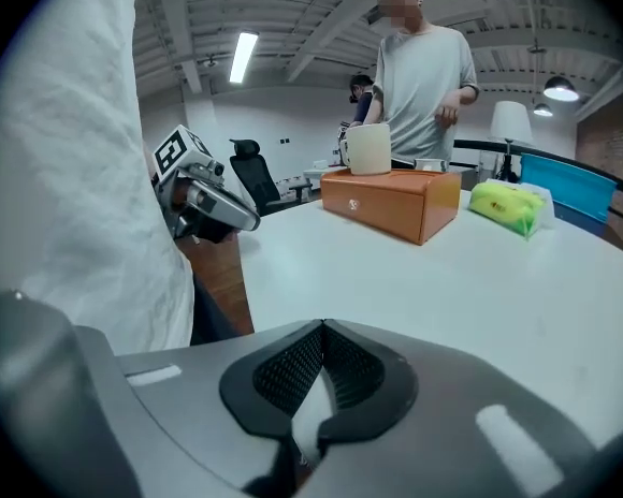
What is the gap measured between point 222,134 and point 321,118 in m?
2.199

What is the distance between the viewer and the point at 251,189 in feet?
3.953

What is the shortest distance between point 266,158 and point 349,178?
352.5 cm

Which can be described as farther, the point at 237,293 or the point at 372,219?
the point at 237,293

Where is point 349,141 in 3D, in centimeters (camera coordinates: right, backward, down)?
(7.7, -29.0, -22.3)

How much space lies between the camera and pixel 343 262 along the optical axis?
19.5 cm

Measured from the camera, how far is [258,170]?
4.435ft

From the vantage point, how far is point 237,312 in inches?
47.28

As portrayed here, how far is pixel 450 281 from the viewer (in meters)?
0.129

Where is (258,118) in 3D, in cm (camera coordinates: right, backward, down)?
(-113.7, -271.3, -267.5)

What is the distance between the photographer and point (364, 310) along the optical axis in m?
0.132

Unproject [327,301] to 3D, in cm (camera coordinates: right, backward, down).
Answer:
(1.5, -15.1, 5.0)

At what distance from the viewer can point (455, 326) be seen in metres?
0.093

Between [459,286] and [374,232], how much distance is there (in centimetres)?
14.2

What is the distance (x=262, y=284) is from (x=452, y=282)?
8.12 inches

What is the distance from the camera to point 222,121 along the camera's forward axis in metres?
2.494

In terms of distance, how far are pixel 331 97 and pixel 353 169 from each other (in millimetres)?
4308

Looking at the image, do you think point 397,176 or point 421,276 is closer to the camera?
point 421,276

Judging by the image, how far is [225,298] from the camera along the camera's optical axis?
4.423 feet

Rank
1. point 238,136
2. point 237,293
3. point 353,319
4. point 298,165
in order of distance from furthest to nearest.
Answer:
1. point 298,165
2. point 238,136
3. point 237,293
4. point 353,319

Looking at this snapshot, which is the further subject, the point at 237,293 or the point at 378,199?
the point at 237,293

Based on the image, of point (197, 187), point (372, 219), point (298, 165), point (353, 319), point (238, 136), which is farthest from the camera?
point (298, 165)

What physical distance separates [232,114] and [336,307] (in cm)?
395.7
